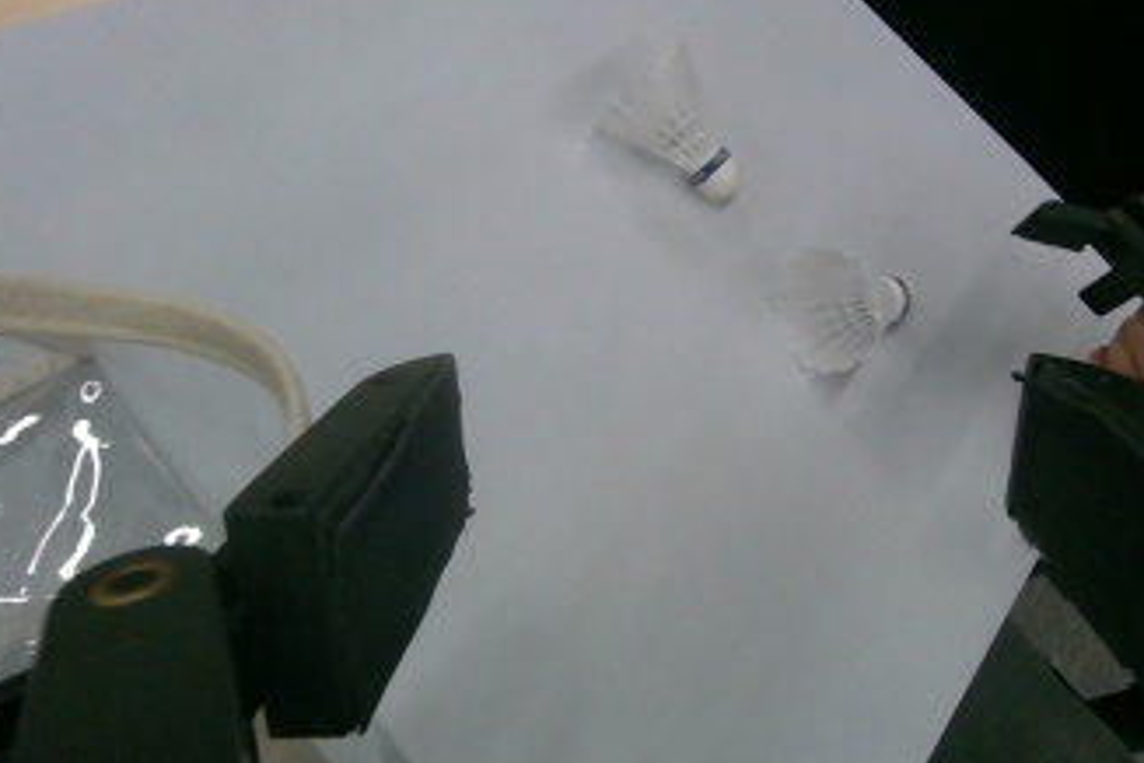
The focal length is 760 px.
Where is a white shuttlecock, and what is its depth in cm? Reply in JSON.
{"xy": [837, 302], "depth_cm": 42.0}
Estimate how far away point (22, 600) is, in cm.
24.7
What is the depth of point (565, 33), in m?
0.43
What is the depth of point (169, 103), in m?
0.33
